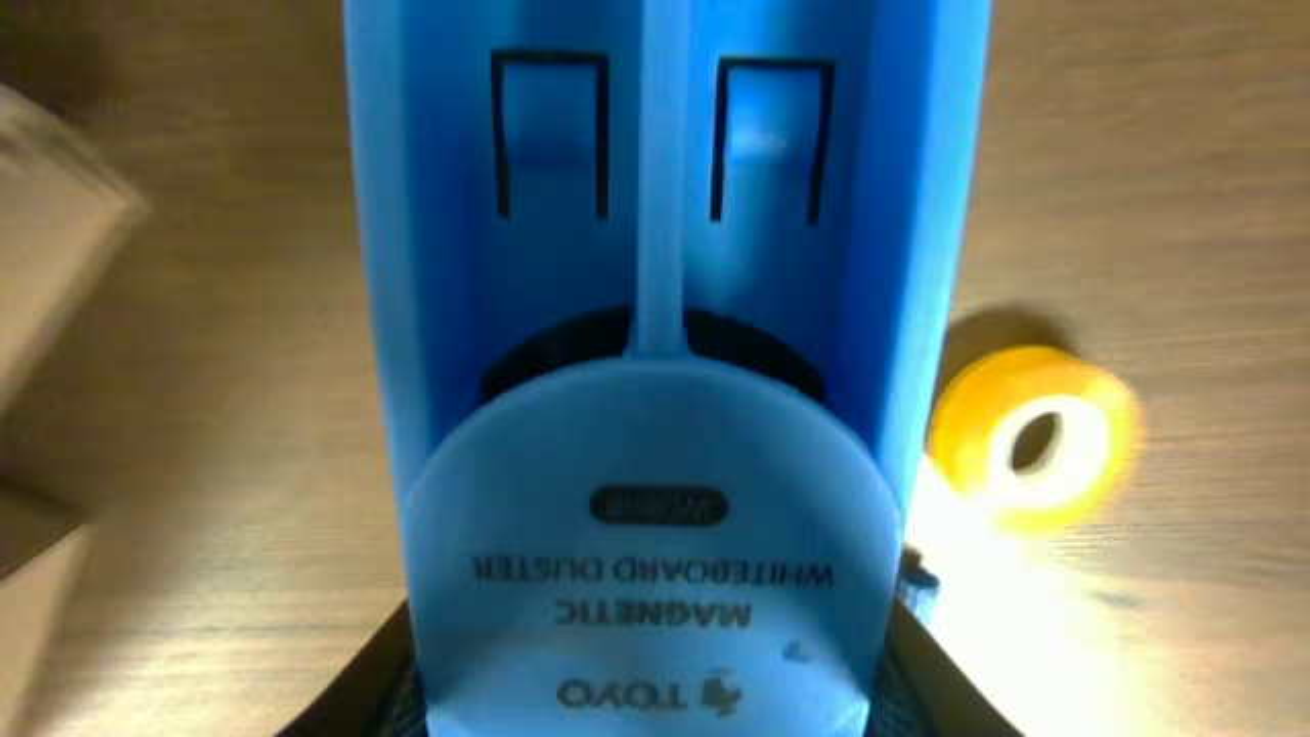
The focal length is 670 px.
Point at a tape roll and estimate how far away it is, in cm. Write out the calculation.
Position in the image: (1030, 381)
Endpoints: (969, 365), (1105, 501)
Span in pixels = sqrt((1105 - 969)^2 + (501 - 365)^2) = 192 px
True span ≈ 5.9 cm
Depth = focal length * true span / span in pixels = 670 * 5.9 / 192 = 20.6 cm
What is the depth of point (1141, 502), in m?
0.222
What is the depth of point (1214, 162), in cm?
18.6
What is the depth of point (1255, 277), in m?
0.197
